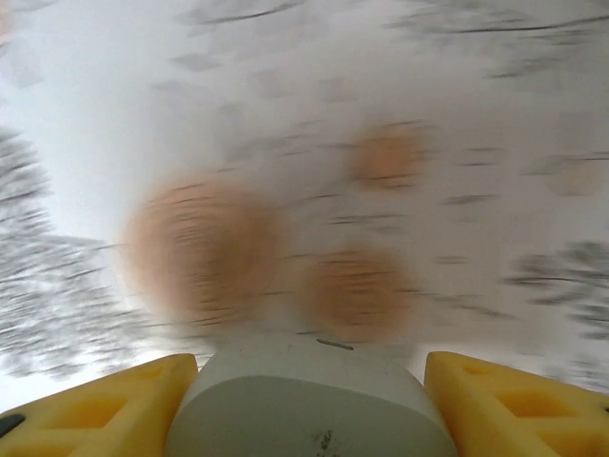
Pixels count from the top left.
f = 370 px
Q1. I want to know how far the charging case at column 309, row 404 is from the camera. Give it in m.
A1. 0.070

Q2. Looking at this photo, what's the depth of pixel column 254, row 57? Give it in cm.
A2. 8.8

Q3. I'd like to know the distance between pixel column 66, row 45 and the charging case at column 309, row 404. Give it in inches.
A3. 3.9

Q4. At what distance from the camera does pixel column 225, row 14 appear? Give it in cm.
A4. 8.6

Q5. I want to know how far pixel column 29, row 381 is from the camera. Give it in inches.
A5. 4.2

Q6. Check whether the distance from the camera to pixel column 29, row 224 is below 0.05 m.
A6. nope

